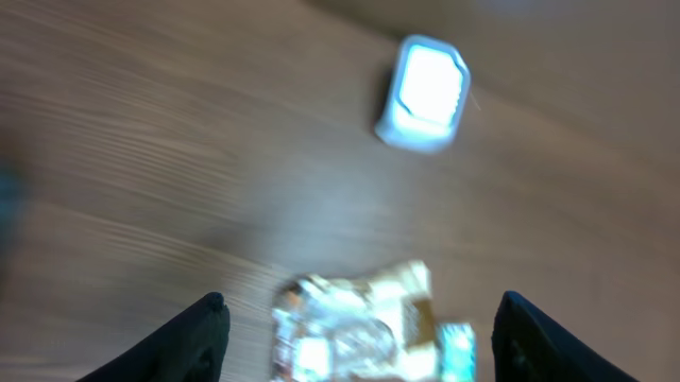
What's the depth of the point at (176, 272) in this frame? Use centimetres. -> ~42.1 centimetres.
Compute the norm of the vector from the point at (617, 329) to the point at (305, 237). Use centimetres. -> ~56.9 centimetres.
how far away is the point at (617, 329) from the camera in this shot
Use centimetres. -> ~59.1 centimetres.
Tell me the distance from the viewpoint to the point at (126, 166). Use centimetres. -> ~42.0 centimetres.
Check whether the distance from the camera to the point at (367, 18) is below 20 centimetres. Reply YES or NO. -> NO.
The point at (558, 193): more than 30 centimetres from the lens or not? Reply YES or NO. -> YES.
